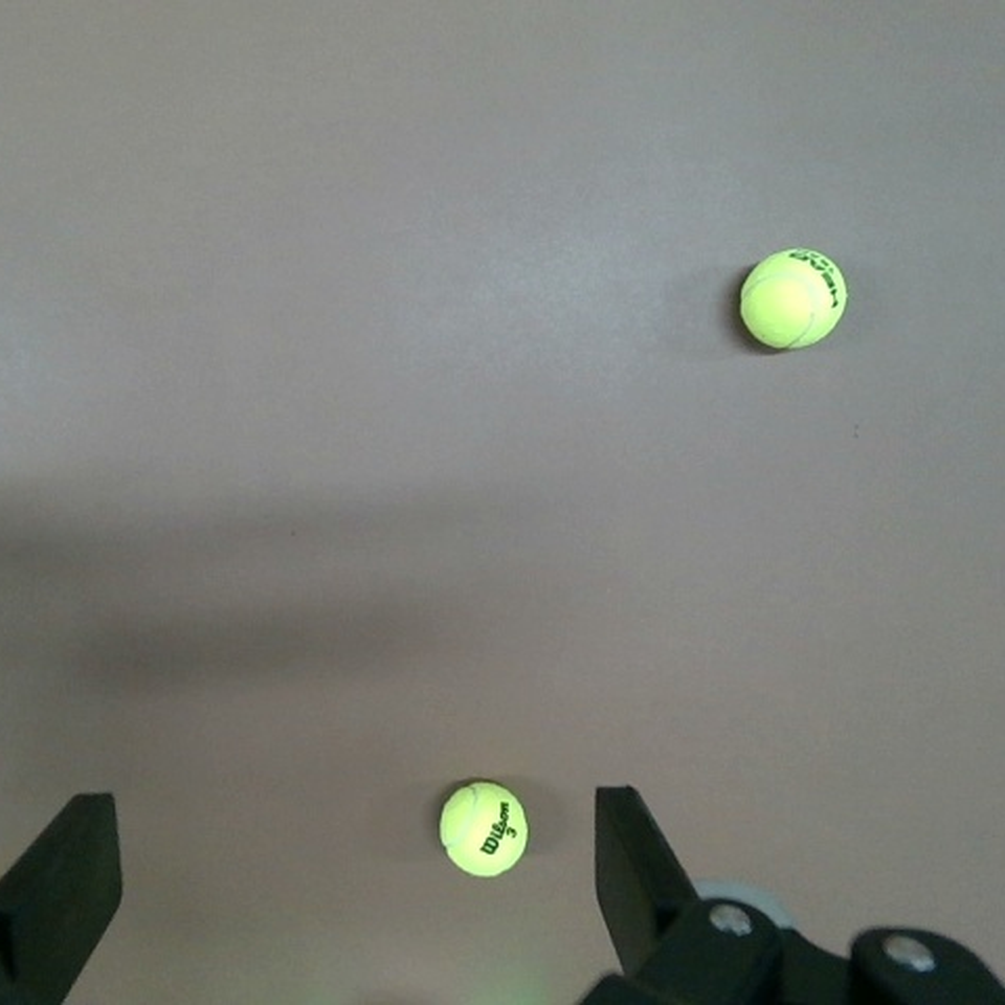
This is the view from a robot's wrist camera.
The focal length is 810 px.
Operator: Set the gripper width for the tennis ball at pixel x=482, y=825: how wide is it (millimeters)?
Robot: 67mm
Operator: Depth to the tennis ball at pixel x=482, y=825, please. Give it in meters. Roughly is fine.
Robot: 0.62m
